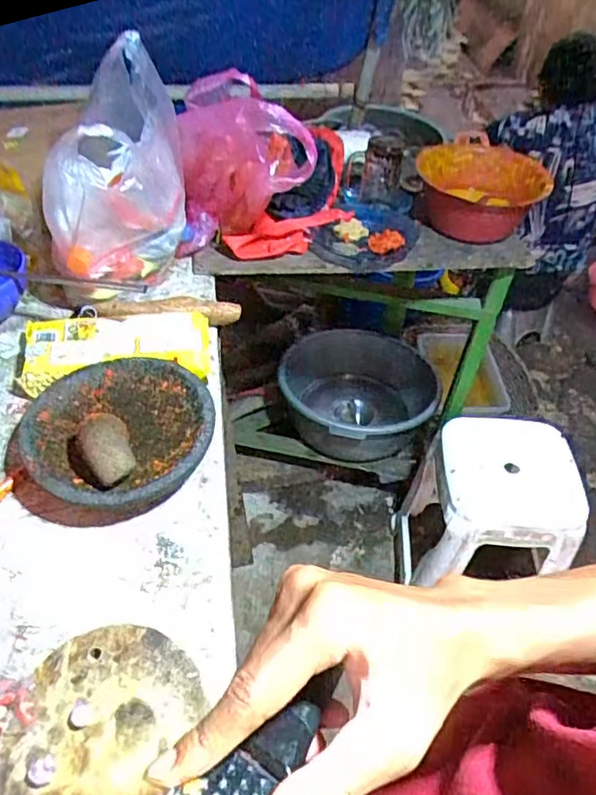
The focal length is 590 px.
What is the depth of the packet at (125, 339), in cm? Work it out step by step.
Endpoints: (21, 361), (210, 347)
Actual size ≈ 25.0 cm
Size in the image = √((210 - 21)² + (361 - 347)²) = 190 px
Distance from the camera = focal length × actual size / size in the image = 590 × 25.0 / 190 = 77.6 cm
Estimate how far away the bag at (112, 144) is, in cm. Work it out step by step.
Endpoints: (126, 30), (125, 279)
Actual size ≈ 34.1 cm
Size in the image = √((126 - 125)² + (279 - 30)²) = 249 px
Distance from the camera = focal length × actual size / size in the image = 590 × 34.1 / 249 = 80.8 cm
